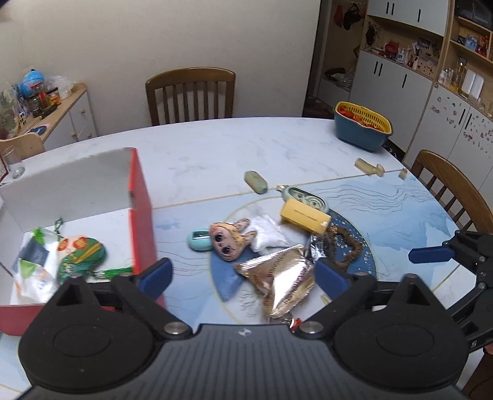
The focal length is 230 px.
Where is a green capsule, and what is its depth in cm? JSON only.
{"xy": [255, 182], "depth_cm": 39.9}
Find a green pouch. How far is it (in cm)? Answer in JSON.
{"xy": [82, 255], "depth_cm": 24.0}
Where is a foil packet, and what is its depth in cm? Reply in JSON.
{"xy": [280, 273], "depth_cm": 24.7}
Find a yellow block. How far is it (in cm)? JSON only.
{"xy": [304, 219], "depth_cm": 32.3}
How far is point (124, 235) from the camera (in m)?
0.31
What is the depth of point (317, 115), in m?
2.60
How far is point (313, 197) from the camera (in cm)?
38.2
